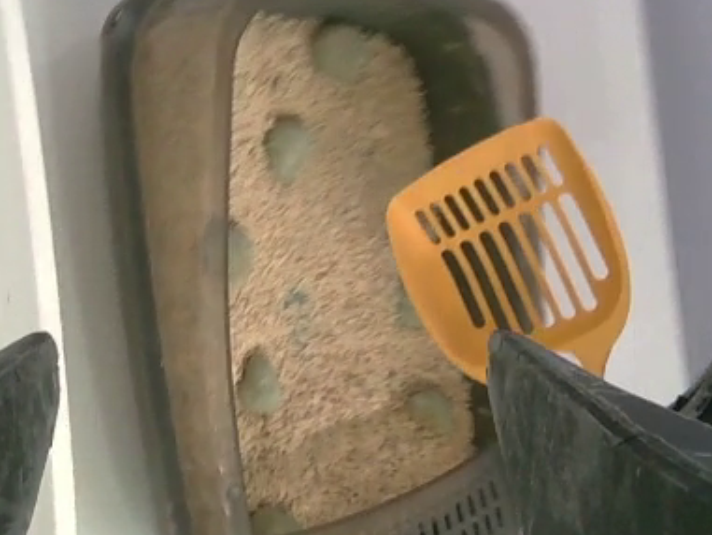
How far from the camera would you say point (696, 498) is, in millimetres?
roughly 80 mm
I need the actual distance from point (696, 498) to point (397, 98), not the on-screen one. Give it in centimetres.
roughly 41.6 cm
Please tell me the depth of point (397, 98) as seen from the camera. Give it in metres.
roughly 0.473 m
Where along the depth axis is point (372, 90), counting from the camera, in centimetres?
roughly 45.8 cm
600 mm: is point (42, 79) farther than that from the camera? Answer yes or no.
no
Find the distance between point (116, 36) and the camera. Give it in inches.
roughly 12.1 in
